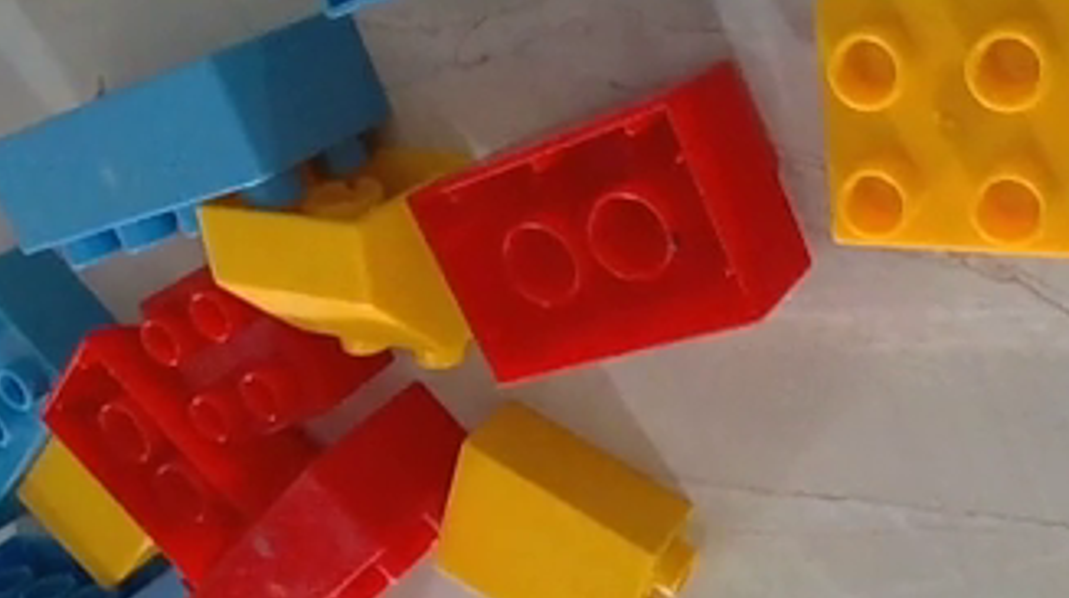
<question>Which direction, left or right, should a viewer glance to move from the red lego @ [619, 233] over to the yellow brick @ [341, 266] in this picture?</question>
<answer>left</answer>
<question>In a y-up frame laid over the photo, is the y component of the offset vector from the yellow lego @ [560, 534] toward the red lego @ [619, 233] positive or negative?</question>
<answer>positive</answer>
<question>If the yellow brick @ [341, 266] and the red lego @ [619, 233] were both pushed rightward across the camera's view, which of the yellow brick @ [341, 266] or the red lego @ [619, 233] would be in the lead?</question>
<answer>the red lego</answer>
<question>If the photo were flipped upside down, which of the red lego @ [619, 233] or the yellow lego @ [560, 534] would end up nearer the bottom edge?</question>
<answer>the red lego</answer>
